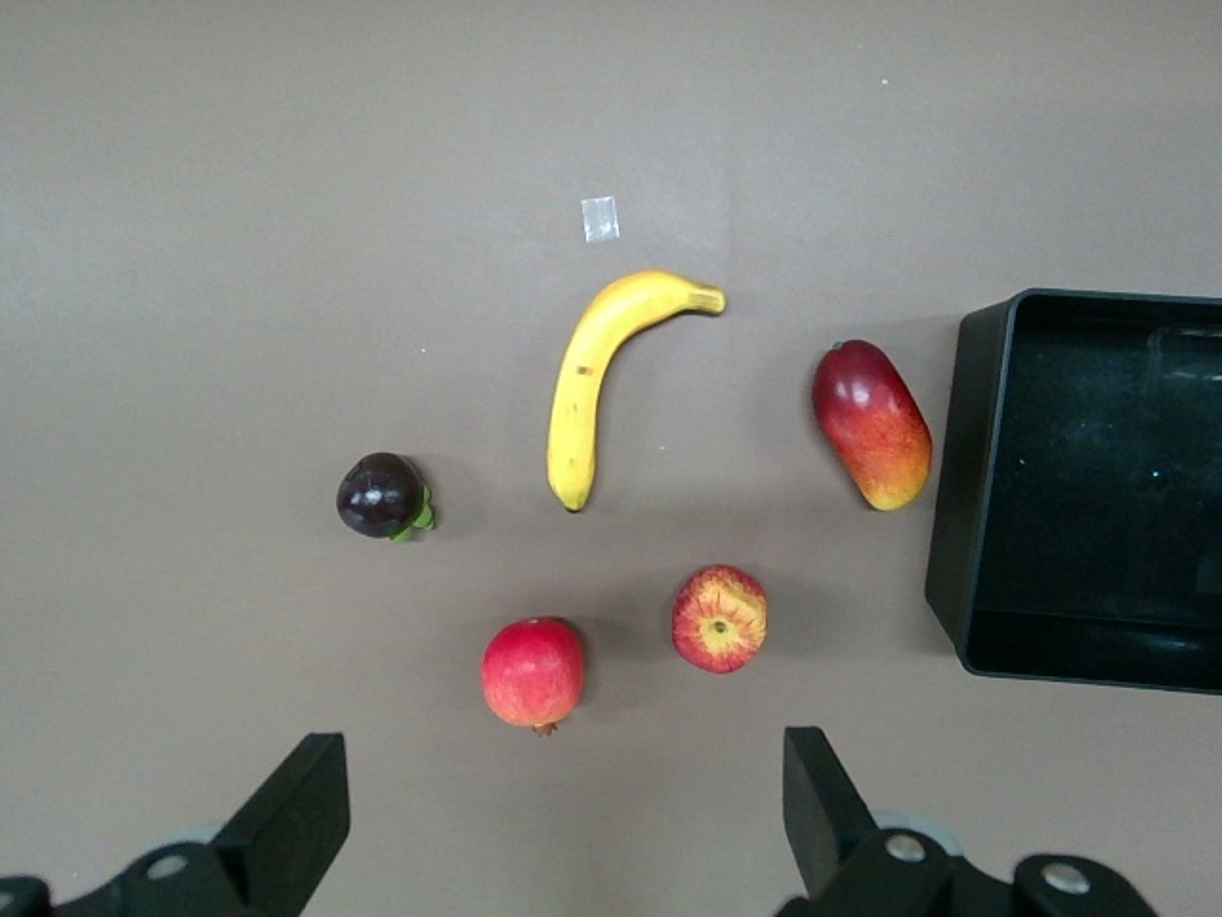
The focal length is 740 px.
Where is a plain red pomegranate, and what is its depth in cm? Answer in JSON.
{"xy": [531, 669], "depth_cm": 52.5}
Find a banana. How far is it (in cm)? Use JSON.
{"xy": [646, 297], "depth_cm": 50.5}
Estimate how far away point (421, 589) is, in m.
0.588
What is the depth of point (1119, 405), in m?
0.526
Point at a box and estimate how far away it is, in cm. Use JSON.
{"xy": [1075, 572], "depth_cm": 54.8}
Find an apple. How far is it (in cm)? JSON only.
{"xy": [718, 621], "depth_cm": 50.8}
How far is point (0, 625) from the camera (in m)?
0.621
